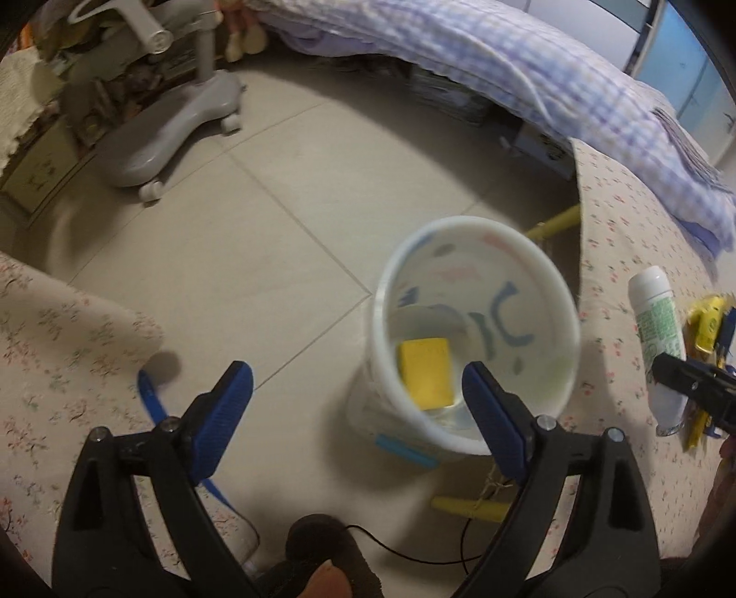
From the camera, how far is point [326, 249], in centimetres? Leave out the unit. 55.8
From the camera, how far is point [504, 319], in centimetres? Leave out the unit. 28.9
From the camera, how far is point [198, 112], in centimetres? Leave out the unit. 62.8
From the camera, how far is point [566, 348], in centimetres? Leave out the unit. 19.2
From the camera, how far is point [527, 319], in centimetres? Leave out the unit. 25.3
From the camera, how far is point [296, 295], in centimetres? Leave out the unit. 51.8
